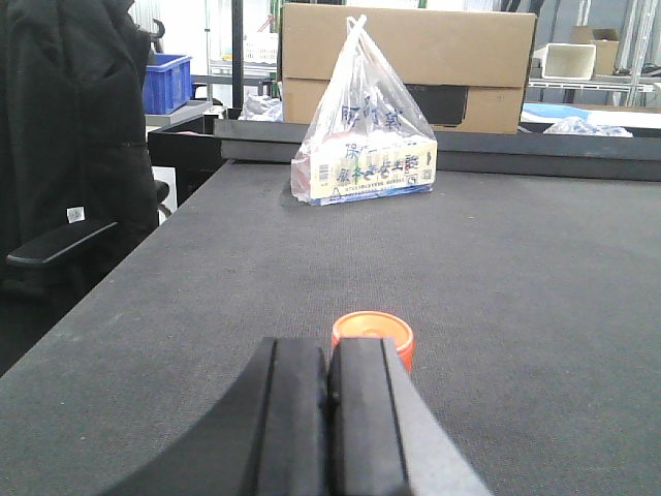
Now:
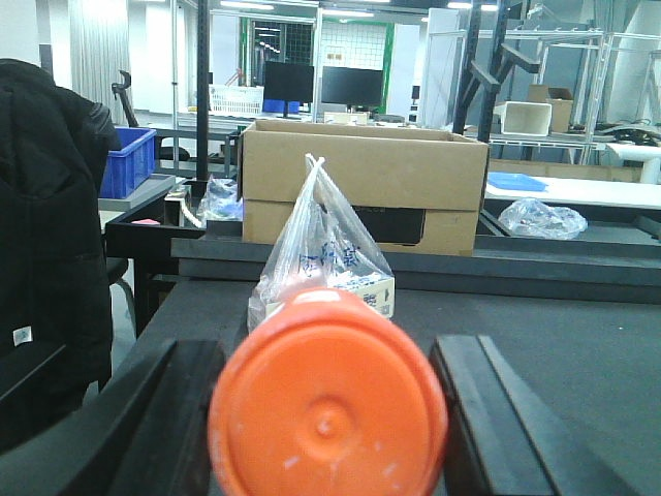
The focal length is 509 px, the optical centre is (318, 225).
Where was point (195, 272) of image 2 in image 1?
[237, 153]
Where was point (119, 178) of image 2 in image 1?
[158, 94]
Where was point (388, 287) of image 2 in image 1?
[430, 150]
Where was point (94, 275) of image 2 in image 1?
[140, 164]
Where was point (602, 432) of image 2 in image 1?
[654, 256]
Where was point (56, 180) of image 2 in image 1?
[101, 66]
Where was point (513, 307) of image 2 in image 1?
[558, 183]
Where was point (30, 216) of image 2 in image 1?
[78, 99]
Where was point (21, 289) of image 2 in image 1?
[72, 172]
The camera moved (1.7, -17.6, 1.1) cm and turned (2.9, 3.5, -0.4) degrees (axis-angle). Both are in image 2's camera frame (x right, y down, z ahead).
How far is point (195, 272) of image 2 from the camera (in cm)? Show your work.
Match in image 1: (237, 153)
Lens distortion: small
With the camera's turn undone = (237, 153) rotated by (-2.9, -3.5, 0.4) degrees = (206, 178)
Parallax in y = 178 - 272 = -94 px
Pixels from centre = 178 - 225 = -47 px
Depth = (focal length · move down - pixels from centre · move ahead) / parallax = (509 · (-17.6) - (-47) · 1.1) / (-94) = (-8958.4 - (-51.7)) / (-94) = -8906.7 / (-94) = 94.8 cm
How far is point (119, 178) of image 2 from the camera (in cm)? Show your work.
Match in image 1: (158, 94)
Lens distortion: small
With the camera's turn undone = (158, 94) rotated by (-2.9, -3.5, 0.4) degrees = (126, 117)
Parallax in y = 117 - 178 = -61 px
Pixels from centre = 117 - 225 = -108 px
Depth = (focal length · move down - pixels from centre · move ahead) / parallax = (509 · (-17.6) - (-108) · 1.1) / (-61) = (-8958.4 - (-118.8)) / (-61) = -8839.6 / (-61) = 144.9 cm
